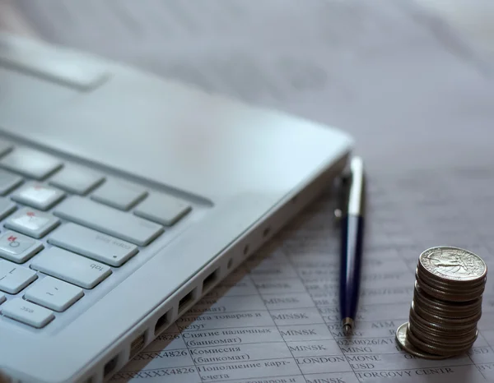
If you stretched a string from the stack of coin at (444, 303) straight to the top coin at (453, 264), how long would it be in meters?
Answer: Around 0.015 m.
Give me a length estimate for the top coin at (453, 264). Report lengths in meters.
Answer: About 0.025 m.
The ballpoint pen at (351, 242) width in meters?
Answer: I'd say 0.009 m.
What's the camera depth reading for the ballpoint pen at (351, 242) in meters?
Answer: Close to 0.469 m.
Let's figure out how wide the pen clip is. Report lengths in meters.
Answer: Around 0.005 m, I'd say.
